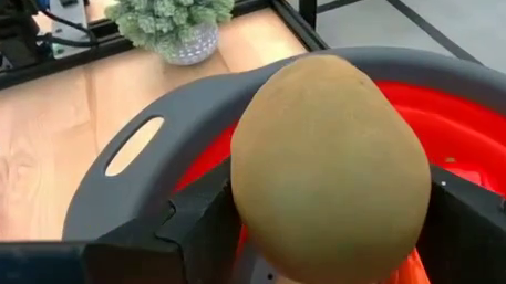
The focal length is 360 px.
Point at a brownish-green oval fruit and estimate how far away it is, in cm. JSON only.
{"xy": [331, 176], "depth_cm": 7.2}
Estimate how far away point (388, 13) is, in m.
2.073
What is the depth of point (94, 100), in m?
0.467
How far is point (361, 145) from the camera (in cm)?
7.5
